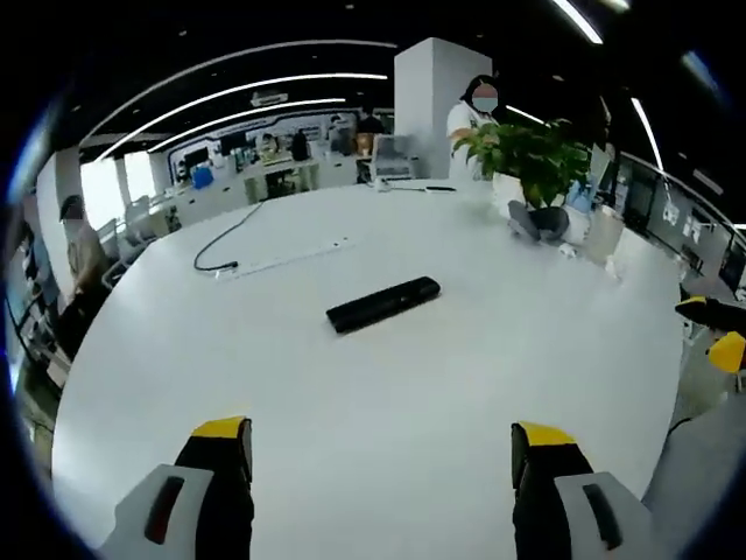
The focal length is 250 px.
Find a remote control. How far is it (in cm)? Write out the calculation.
Pixel: (384, 303)
Endpoints: (379, 290), (389, 317)
Apparent size = √((389 − 379)² + (317 − 290)²) = 29 px
Real size ≈ 3.7 cm
Depth = focal length × real size / apparent size = 250 × 3.7 / 29 = 31.9 cm
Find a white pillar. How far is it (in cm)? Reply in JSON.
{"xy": [434, 105], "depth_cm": 203.0}
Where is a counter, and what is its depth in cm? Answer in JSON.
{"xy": [385, 467], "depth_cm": 15.6}
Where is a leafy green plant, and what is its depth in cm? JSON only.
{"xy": [527, 158], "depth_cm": 44.8}
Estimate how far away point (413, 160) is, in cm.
237.9
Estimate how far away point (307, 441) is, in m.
0.171
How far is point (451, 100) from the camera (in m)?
1.989
